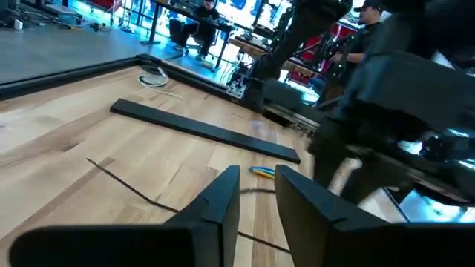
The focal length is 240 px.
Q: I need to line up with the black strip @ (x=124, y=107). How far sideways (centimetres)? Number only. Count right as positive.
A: -22.7
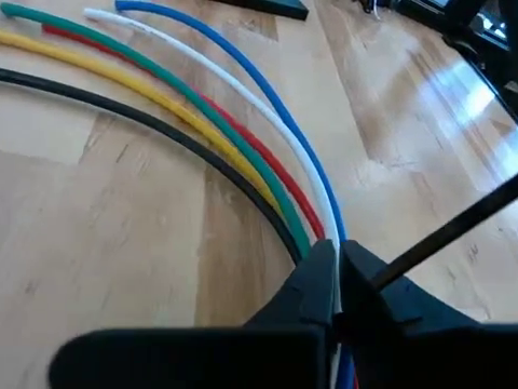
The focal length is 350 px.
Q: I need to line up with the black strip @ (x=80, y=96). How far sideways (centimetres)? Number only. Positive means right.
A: -9.8
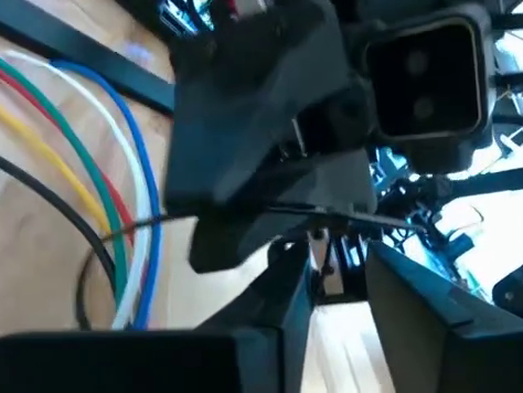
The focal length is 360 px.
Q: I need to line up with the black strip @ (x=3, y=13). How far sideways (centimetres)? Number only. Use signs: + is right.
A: -21.3
